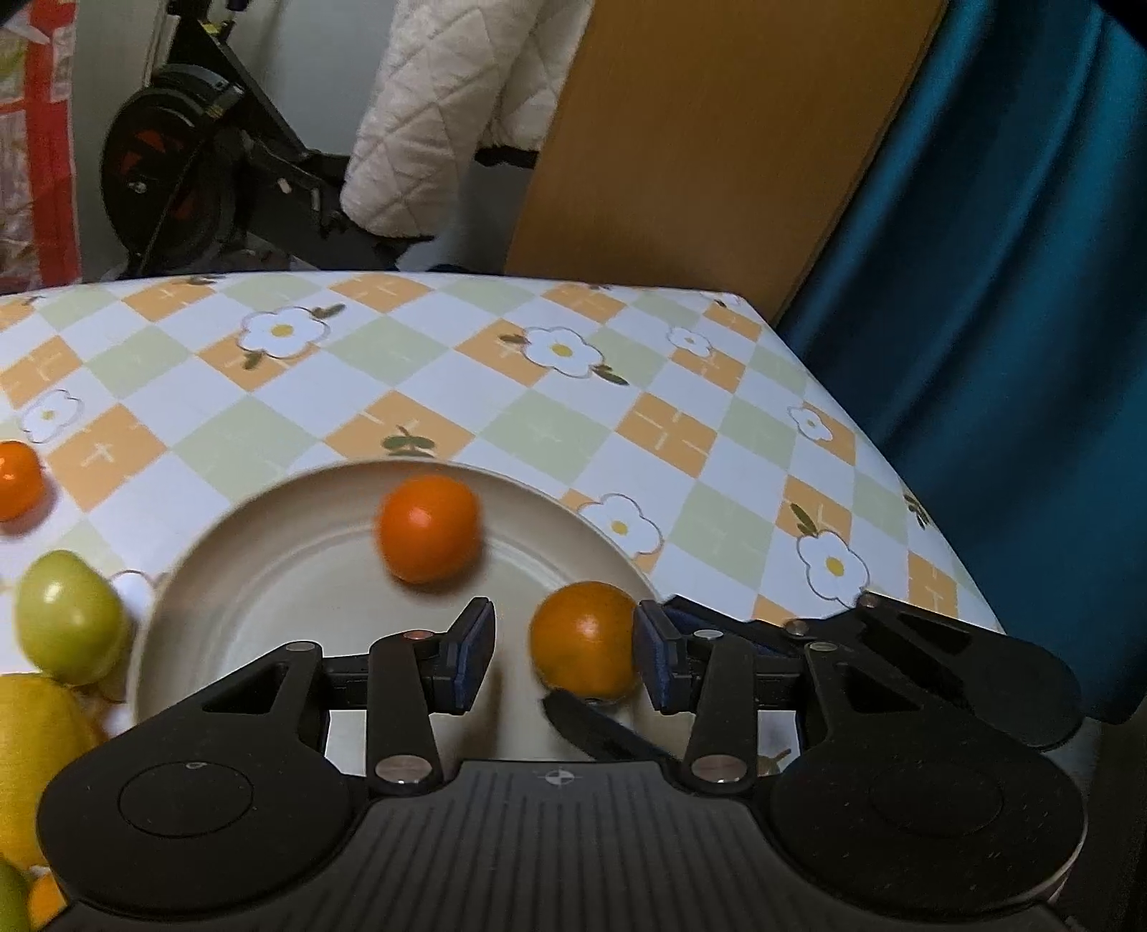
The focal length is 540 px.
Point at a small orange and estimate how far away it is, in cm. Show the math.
Location: (431, 519)
Opposite edges: (420, 476), (438, 580)
Size in the image = √((438 - 420)² + (580 - 476)²) = 106 px
Actual size ≈ 3.9 cm
Depth = focal length · actual size / size in the image = 540 · 3.9 / 106 = 19.9 cm
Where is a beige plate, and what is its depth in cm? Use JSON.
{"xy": [292, 568], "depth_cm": 18.4}
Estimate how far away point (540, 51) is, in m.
0.51
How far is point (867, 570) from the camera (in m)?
0.29
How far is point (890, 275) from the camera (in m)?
0.45
